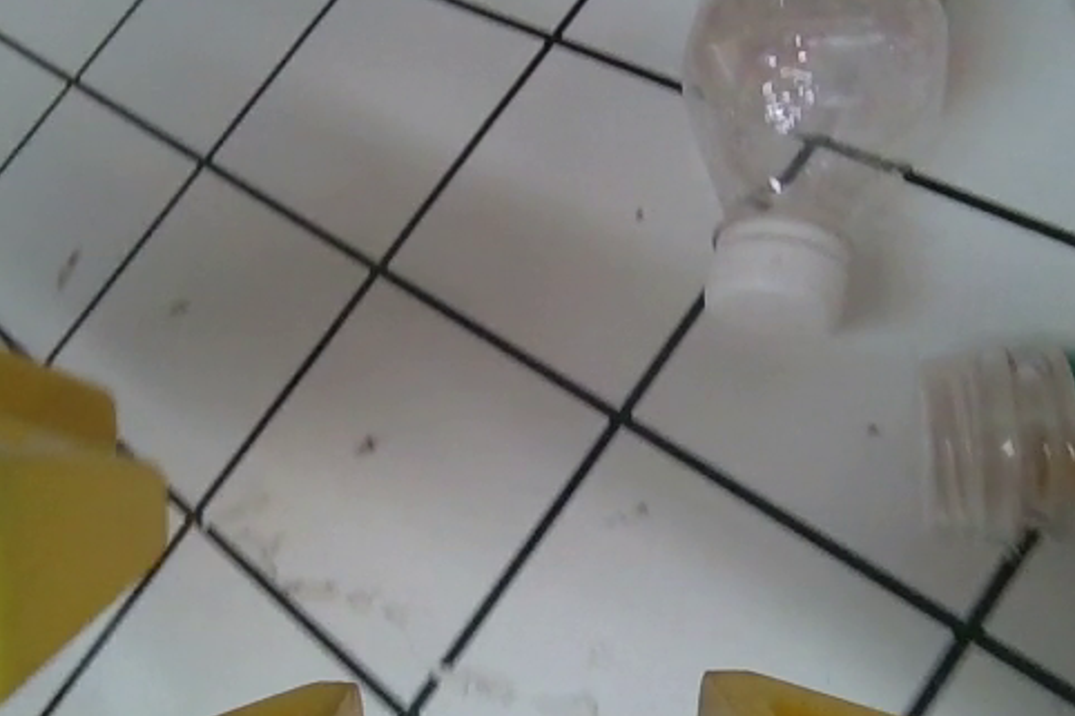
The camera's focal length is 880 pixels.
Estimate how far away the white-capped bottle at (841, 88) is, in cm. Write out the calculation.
Physical size: about 6.2 cm
Endpoints: (686, 70), (941, 101)
Apparent size = sqrt((941 - 686)^2 + (101 - 70)^2) = 257 px
Distance from the camera = focal length * physical size / apparent size = 880 * 6.2 / 257 = 21.2 cm
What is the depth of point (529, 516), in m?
0.245
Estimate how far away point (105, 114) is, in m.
0.369
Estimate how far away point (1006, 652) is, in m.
0.196
